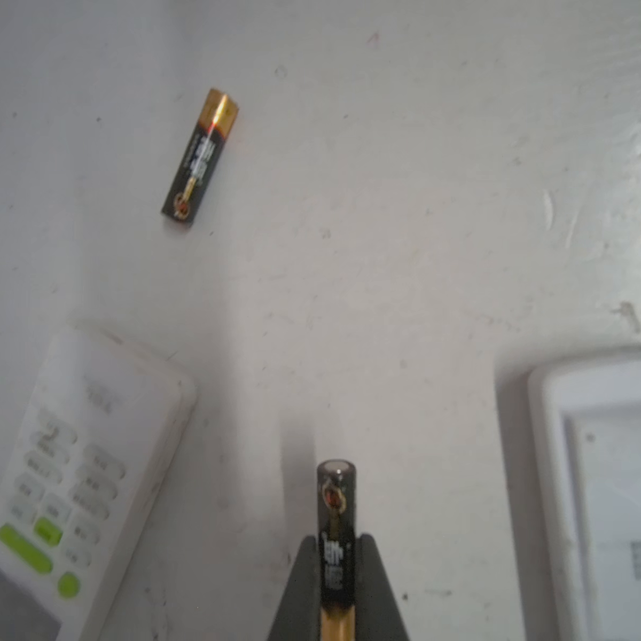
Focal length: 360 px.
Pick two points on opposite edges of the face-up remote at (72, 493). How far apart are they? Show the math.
True span ≈ 6.2 cm
Edge pixels: (7, 467), (144, 523)
Apparent span = √((144 − 7)² + (523 − 467)²) = 148 px
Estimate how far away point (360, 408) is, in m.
0.121
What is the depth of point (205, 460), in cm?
13.7
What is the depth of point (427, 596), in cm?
11.8
